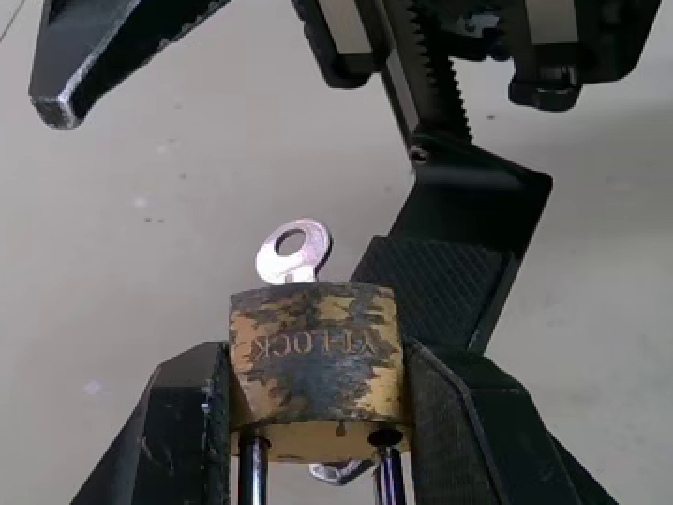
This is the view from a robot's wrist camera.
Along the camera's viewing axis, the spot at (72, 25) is 3 inches out.
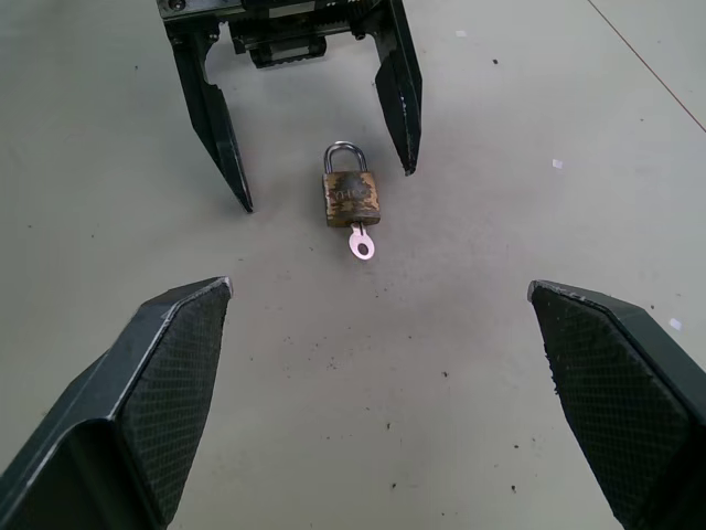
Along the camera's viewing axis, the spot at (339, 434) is 6 inches out.
